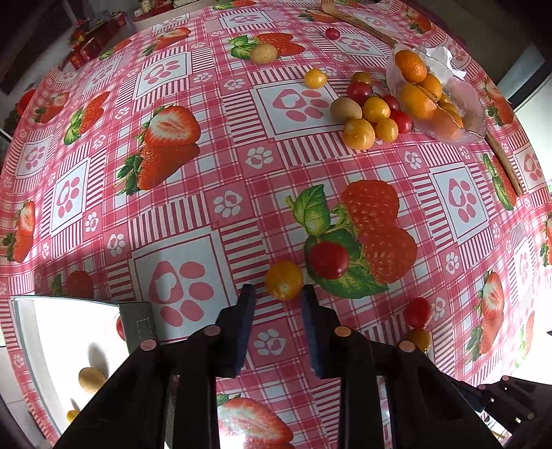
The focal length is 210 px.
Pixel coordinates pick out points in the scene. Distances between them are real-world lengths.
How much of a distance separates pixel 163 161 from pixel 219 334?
0.442 feet

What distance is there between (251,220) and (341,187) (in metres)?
0.066

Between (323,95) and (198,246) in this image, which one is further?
(323,95)

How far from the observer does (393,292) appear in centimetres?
12.9

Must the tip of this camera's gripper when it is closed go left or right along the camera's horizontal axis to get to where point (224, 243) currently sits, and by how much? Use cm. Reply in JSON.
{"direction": "left", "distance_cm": 3.4}

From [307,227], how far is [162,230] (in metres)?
0.099

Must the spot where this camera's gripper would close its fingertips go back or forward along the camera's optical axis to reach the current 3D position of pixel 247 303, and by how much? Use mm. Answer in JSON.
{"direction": "back", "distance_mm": 29}

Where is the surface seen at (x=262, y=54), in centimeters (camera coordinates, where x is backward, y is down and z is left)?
(-15.1, -17.6, 1.6)

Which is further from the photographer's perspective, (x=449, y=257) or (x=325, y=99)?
(x=325, y=99)

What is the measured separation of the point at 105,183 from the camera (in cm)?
13.9

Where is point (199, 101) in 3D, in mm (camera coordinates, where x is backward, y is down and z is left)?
(-156, -123, 71)

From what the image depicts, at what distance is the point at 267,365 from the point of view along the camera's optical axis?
0.118 meters

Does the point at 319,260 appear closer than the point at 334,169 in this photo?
Yes

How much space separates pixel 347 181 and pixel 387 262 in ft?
0.208

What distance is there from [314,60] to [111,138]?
229 mm

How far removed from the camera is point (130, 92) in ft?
0.534

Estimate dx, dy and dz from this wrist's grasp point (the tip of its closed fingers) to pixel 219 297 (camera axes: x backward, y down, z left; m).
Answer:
(0.005, 0.004, 0.037)

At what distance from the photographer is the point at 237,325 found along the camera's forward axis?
3.35 inches

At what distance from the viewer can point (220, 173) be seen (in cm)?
14.2

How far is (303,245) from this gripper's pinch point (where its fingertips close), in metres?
0.034

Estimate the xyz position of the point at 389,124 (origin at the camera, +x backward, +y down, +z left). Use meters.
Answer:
(-0.136, -0.089, -0.089)

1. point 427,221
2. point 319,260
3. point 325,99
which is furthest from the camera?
point 325,99

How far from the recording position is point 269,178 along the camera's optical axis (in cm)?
14.2

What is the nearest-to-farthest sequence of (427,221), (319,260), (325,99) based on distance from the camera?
(319,260) → (427,221) → (325,99)

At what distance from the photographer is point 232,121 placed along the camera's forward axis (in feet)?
0.495

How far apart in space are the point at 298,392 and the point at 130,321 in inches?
4.53

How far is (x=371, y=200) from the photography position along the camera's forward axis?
141mm
